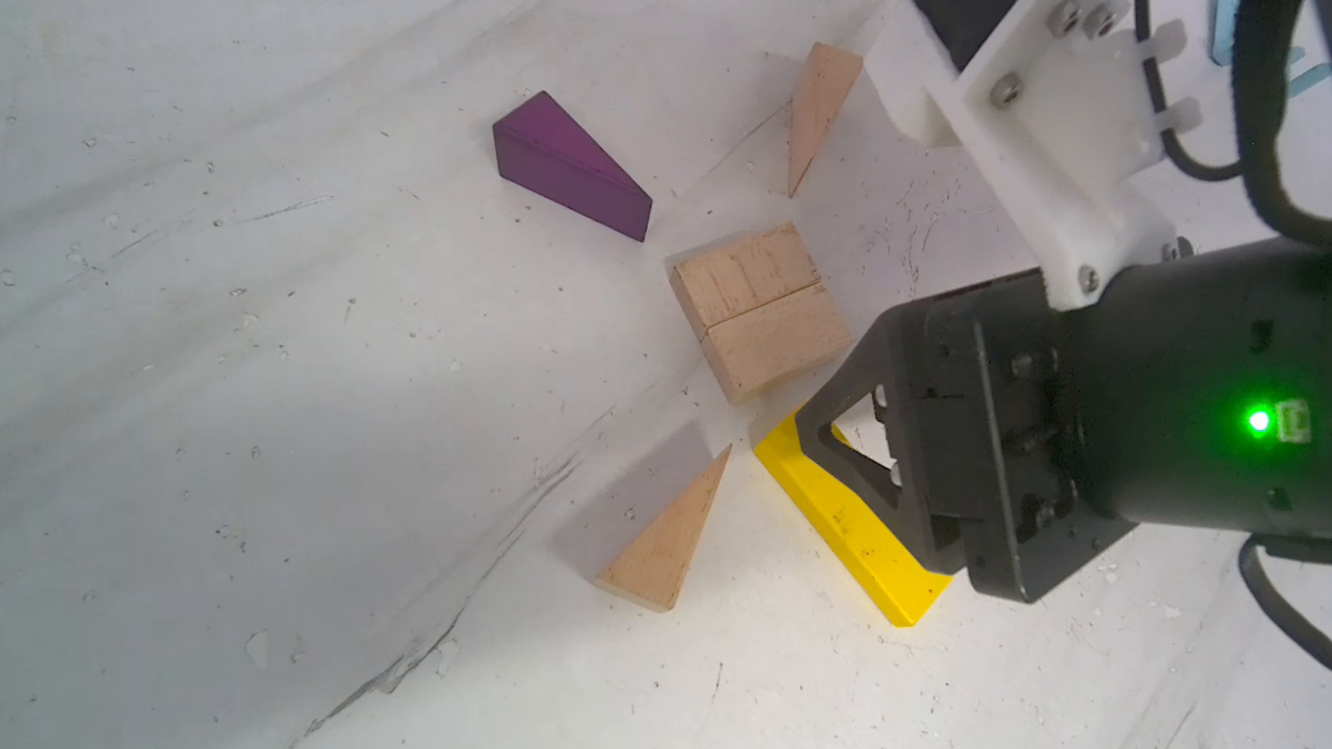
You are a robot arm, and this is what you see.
Question: how wide the rectangular block seen at (791, 335) is?
A: 6 cm
B: 3 cm
Answer: B

Question: Estimate the camera's range to the rectangular block seen at (791, 335).
A: 26 cm
B: 56 cm
C: 38 cm
Answer: A

